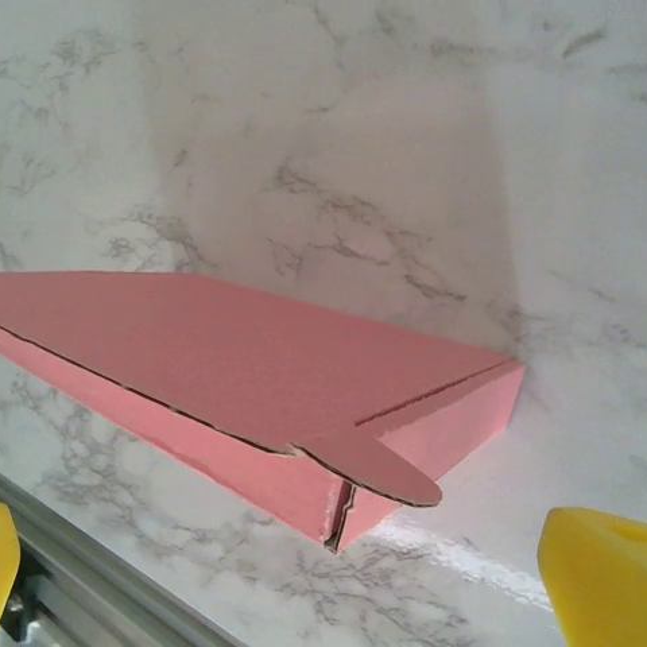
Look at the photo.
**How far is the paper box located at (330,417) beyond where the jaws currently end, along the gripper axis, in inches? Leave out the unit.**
1.1

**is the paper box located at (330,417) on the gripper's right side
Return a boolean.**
true

